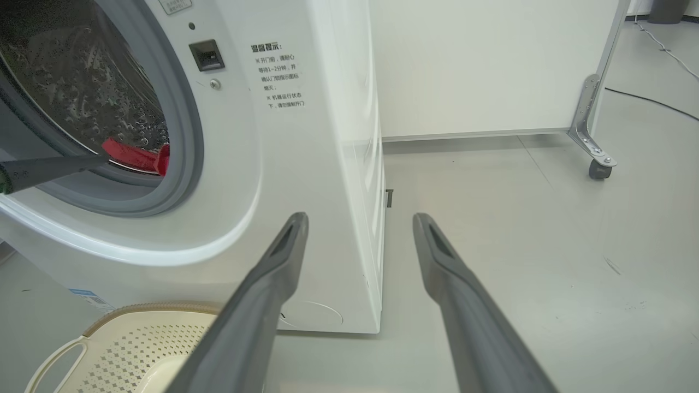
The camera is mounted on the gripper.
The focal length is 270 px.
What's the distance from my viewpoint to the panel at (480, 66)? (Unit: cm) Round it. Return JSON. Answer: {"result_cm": 65}
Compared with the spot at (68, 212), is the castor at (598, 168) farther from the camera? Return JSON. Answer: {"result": true}
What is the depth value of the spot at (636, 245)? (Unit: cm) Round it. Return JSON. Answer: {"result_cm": 48}
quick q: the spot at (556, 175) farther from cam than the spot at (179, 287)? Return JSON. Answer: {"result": true}
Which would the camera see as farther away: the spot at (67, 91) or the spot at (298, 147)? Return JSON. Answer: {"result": "spot at (67, 91)"}
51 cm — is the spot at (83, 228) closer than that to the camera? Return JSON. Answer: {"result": true}
